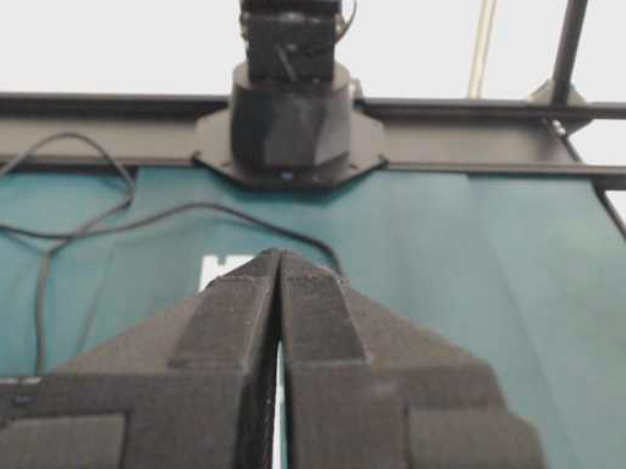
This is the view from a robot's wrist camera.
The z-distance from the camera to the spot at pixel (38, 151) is 83.2 cm.
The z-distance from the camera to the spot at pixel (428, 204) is 76.4 cm.
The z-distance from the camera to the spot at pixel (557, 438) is 50.9 cm.
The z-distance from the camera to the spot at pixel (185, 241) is 69.5 cm.
